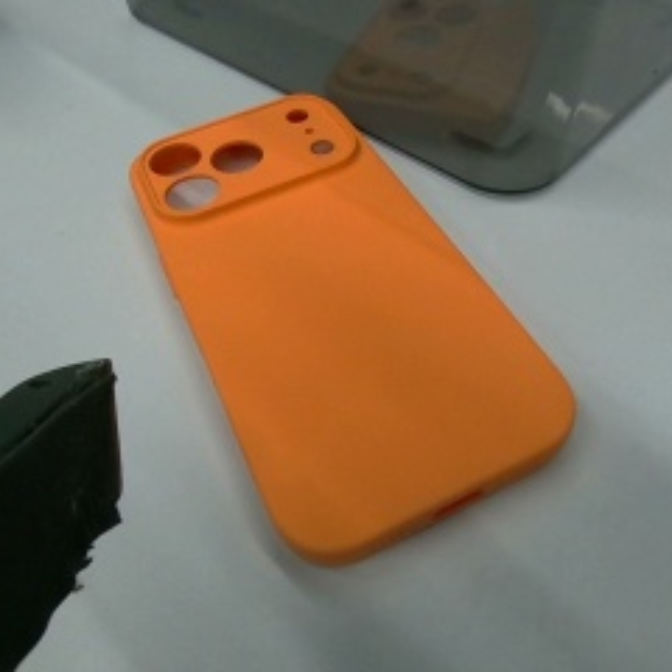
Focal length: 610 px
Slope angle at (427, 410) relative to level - 2 deg
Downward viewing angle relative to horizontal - 53 deg
